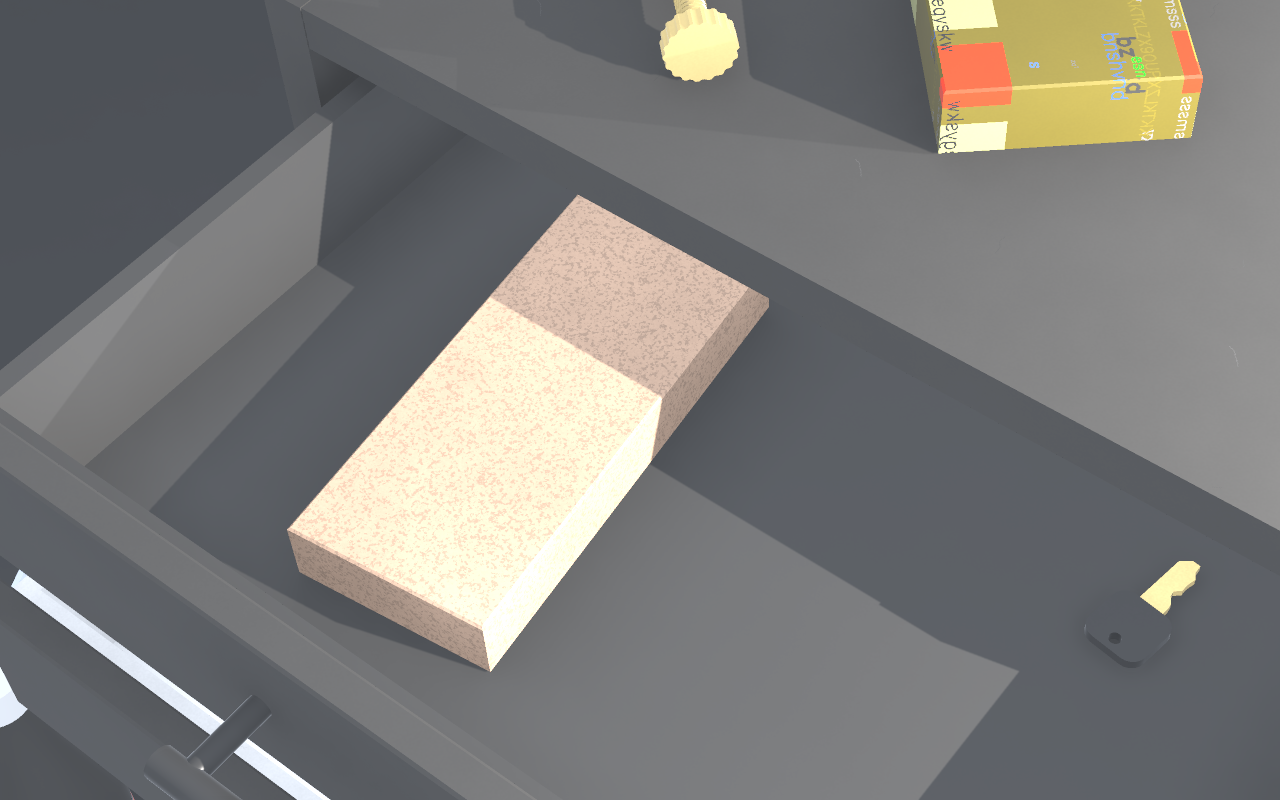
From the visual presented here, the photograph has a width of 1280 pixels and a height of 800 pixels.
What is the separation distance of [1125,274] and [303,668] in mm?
256

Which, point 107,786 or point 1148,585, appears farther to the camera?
point 107,786

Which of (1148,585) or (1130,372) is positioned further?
(1148,585)

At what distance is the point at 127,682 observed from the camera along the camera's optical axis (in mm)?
679

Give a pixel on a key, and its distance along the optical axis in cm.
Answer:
(1139, 618), 64.6 cm

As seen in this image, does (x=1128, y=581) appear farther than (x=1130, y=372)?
Yes

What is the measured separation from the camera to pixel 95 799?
0.878m

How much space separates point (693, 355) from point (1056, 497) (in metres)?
0.122

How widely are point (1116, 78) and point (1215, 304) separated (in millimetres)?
75

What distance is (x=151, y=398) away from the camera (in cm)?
71.6

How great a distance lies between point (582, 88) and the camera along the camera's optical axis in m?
0.684

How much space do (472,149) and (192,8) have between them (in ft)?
2.237

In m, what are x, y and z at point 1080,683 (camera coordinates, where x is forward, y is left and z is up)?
(0.636, -0.129, -0.083)

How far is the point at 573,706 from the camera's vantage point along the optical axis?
64.0 centimetres

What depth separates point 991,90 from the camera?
0.638 meters

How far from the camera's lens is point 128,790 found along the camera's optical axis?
91.2 cm

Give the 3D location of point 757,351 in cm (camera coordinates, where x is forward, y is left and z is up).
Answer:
(72.2, -3.9, 1.6)

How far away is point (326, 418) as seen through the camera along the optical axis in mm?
713
